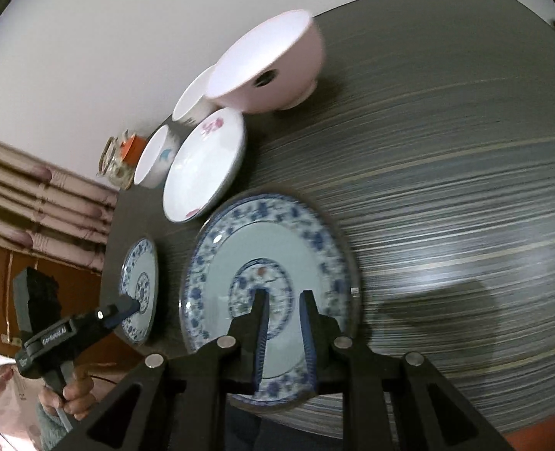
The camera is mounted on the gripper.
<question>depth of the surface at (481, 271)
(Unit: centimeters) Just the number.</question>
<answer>10.3</answer>
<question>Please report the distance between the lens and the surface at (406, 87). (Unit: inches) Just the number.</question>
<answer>6.6</answer>
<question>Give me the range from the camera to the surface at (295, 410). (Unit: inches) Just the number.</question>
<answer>5.7</answer>
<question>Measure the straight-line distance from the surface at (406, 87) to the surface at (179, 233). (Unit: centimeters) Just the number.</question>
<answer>32.8</answer>
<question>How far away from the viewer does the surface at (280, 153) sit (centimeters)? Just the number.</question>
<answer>23.9</answer>
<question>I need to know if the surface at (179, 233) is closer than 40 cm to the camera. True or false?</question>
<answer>true</answer>
